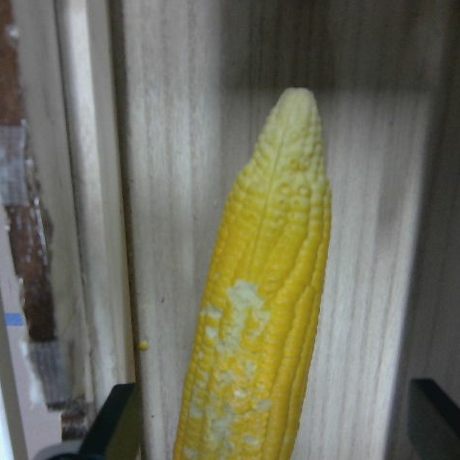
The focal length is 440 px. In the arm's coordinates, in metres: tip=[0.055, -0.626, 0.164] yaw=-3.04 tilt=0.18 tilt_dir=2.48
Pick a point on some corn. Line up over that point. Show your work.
Corn: at (246, 378)
Where the gripper would land: (267, 383)
Error right in the image ≈ -0.008 m
Error up in the image ≈ 0.002 m
Image right, in the arm's axes = (cos(yaw), sin(yaw)) = (cos(-3.04), sin(-3.04)) = (-0.995, -0.101)
Image up, in the arm's axes = (-sin(yaw), cos(yaw)) = (0.101, -0.995)
Move = error right × image right + error up × image up = -0.008 × (-0.995, -0.101) + 0.002 × (0.101, -0.995) = (0.008, -0.001) m
New position = tip + move = (0.055, -0.626) + (0.008, -0.001) = (0.063, -0.627) m
Length of the move = √(0.008² + (-0.001)²) = 0.008 m
Lined up already (within 0.02 m)? 0.008 < 0.02, so yes
